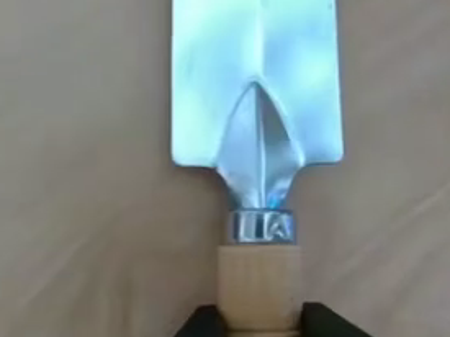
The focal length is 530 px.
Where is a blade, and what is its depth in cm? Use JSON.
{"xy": [257, 125], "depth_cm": 10.1}
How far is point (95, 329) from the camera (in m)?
0.112
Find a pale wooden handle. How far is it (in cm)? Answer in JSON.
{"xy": [257, 269], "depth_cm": 9.5}
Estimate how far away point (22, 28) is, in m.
0.104
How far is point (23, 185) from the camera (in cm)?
10.7
